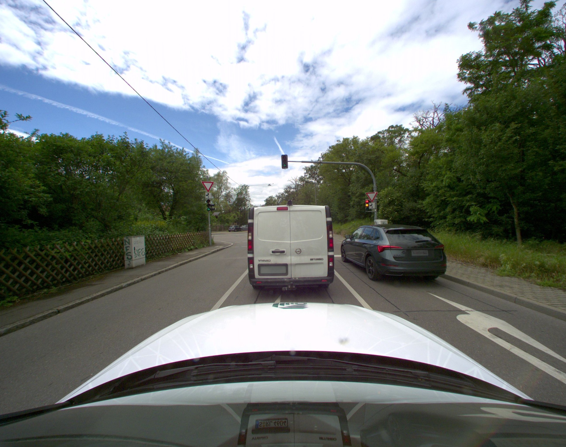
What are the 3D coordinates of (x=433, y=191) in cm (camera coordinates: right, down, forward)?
(965, -198, 1397)

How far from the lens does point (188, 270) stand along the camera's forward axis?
24.7ft

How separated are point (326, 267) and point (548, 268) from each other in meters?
5.01

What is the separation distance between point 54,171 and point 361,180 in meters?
22.7

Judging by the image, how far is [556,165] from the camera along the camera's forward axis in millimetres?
8027

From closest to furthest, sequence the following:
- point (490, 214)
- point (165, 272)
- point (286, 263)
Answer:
point (286, 263)
point (165, 272)
point (490, 214)

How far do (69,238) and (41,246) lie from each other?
1.90 ft

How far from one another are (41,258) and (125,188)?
13.6ft

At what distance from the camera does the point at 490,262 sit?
6.07m

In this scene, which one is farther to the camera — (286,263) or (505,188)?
(505,188)

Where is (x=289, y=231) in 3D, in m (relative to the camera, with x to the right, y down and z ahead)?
(0.06, 0.20, 4.42)

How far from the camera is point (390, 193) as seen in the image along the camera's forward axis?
18499 mm

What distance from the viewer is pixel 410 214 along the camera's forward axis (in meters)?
17.7

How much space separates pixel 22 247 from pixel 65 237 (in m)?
0.87

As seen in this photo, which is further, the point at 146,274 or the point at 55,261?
the point at 146,274

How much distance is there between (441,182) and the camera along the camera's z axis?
13450 millimetres

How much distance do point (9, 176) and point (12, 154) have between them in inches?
34.7

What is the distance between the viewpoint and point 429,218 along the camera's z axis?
14907 millimetres

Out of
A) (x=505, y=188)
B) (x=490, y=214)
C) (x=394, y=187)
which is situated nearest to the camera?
(x=505, y=188)

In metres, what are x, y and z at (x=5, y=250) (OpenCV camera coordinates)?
(-6.07, 0.59, 4.56)

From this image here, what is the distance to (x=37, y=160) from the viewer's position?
569 centimetres

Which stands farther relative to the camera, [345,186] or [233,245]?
[345,186]

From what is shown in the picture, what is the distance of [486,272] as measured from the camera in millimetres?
5649
